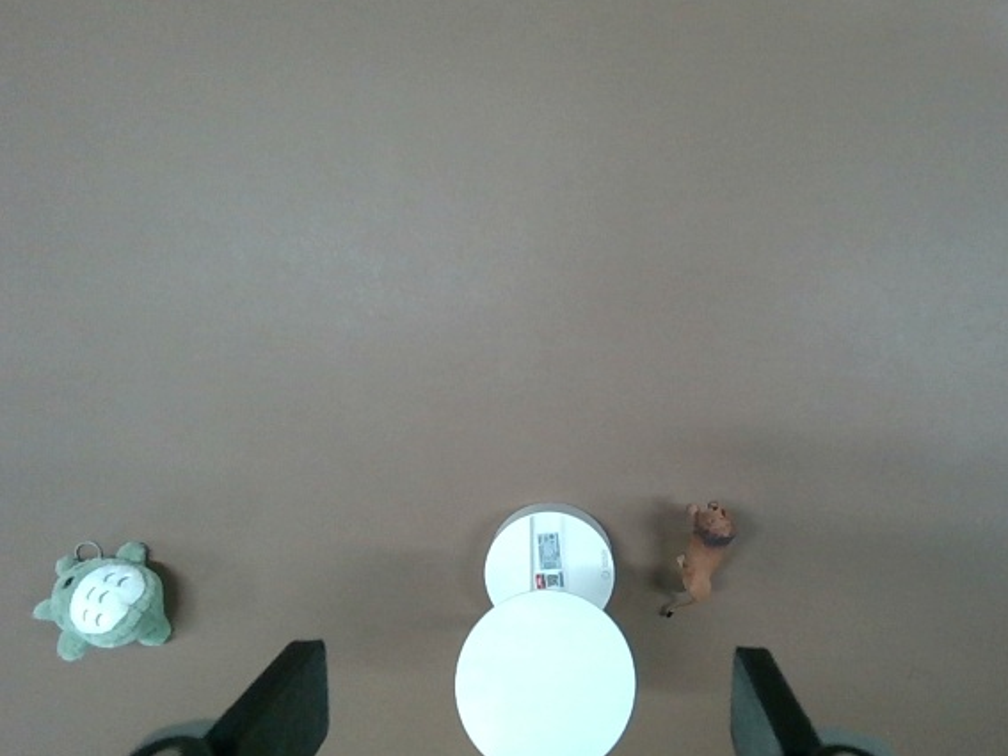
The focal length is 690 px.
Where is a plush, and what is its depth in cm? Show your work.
Pixel: (104, 603)
Edge pixels: (35, 609), (161, 586)
Span in pixels = √((161 - 35)² + (609 - 586)²) = 128 px
Real span ≈ 11.5 cm
Distance from the camera = focal length · real span / span in pixels = 690 · 11.5 / 128 = 62.0 cm
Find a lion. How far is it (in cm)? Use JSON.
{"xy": [713, 529], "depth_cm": 58.9}
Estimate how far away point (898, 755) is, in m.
0.69
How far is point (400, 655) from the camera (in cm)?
67.3
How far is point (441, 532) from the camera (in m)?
0.66
